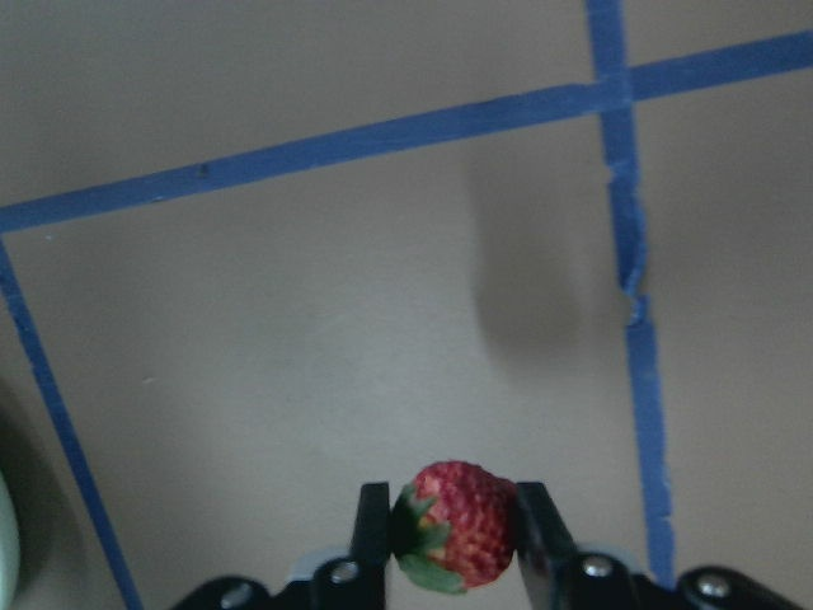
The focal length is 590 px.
**For the gripper to line up with the round pale mint-green plate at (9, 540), what vertical move in the tool frame is needed? Use cm. Roughly is fine.**
Down by 5 cm

**Please estimate how far the round pale mint-green plate lies ahead of the gripper tips along its pointing axis. Use cm. Roughly is fine.**
9 cm

**I need to line up with the round pale mint-green plate. How far sideways? Use cm. Roughly is fine.**
Left by 19 cm

